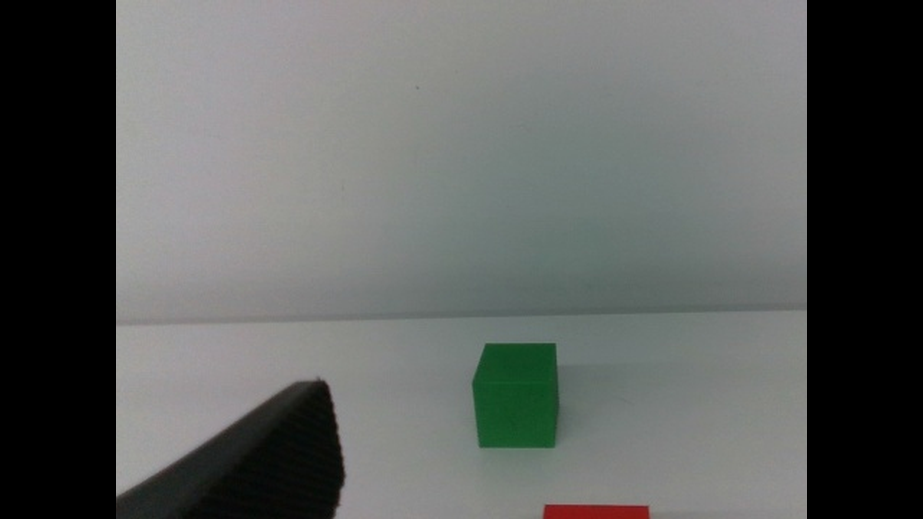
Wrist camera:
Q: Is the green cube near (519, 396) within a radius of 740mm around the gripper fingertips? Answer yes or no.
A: yes
